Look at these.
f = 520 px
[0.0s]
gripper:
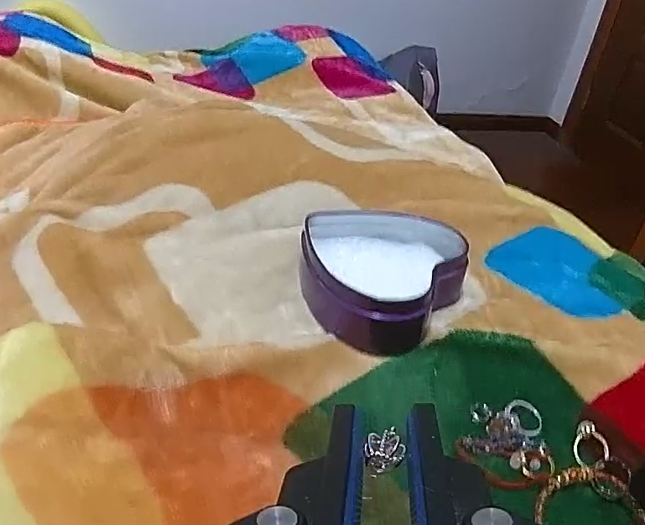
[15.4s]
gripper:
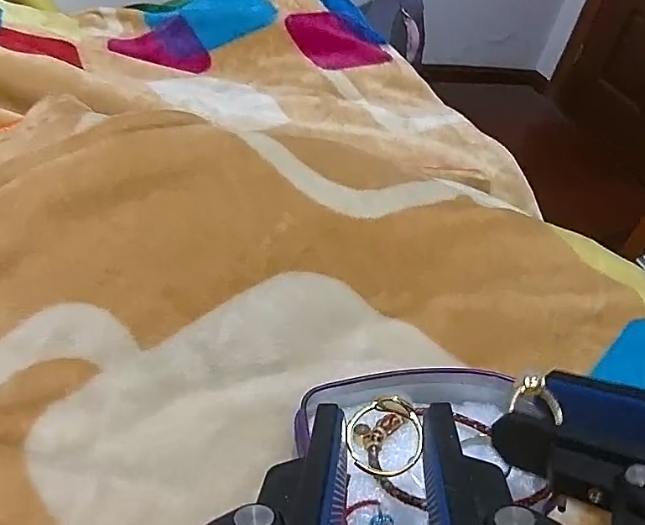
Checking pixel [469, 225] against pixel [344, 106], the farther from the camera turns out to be pixel [344, 106].
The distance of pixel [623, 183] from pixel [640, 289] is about 1650 millimeters.
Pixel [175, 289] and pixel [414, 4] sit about 1330 millimeters from each other.
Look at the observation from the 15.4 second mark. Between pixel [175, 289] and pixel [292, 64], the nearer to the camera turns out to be pixel [175, 289].
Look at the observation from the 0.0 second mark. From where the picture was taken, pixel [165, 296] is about 281 millimeters away.
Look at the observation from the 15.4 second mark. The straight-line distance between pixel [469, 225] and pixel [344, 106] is 294 millimeters.
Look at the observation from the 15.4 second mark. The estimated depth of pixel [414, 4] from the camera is 1283 millimeters.
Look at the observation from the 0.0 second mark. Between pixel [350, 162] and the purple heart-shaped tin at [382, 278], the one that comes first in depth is the purple heart-shaped tin at [382, 278].
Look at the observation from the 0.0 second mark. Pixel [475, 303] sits 306 millimeters from the camera.
